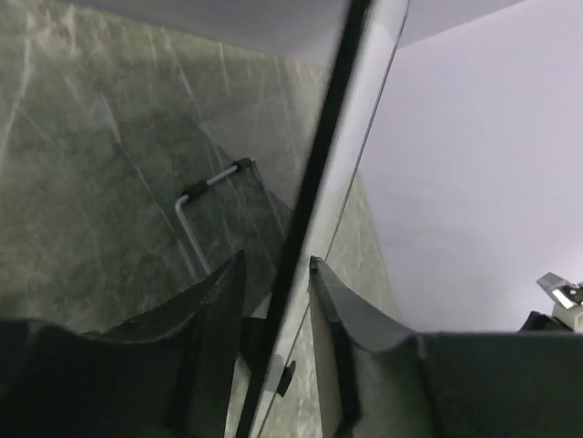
closer: the spot at column 118, row 212 or the spot at column 485, row 37: the spot at column 118, row 212
distant one of the spot at column 96, row 297, the spot at column 223, row 226: the spot at column 223, row 226
the spot at column 301, row 361 distance from the spot at column 485, row 37: 72.3 centimeters
